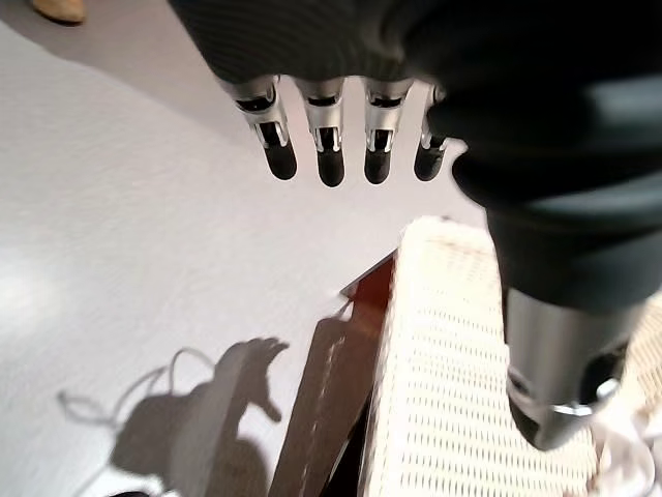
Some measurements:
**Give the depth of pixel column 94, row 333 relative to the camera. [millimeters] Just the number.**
409

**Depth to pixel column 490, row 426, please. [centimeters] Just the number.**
30.4

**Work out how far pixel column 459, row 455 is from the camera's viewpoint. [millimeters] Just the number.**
280

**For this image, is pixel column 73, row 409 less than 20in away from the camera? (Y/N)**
Y

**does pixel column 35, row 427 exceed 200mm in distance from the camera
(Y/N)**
Y

